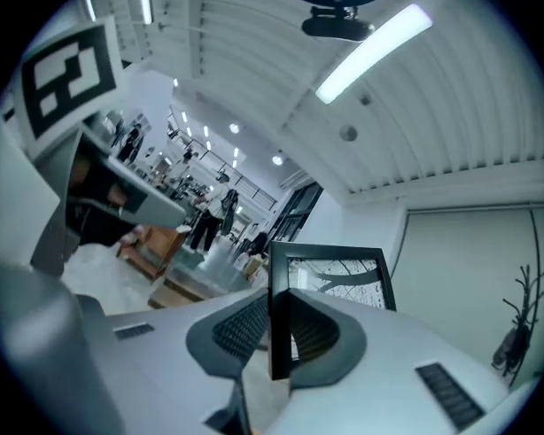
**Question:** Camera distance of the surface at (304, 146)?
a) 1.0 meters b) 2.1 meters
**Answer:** b)

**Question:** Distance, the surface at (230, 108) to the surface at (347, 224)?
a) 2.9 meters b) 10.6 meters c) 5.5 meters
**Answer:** a)

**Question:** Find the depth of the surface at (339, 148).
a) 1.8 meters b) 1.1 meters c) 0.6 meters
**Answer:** a)

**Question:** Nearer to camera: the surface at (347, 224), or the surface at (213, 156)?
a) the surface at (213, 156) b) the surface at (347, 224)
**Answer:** b)

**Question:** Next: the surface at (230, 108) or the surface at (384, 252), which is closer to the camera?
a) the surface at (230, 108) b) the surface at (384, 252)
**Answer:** b)

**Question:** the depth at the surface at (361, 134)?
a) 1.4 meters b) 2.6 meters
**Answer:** a)

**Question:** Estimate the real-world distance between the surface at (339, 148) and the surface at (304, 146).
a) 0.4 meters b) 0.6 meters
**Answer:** b)

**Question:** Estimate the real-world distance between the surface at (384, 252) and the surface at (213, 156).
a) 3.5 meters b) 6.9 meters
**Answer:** b)

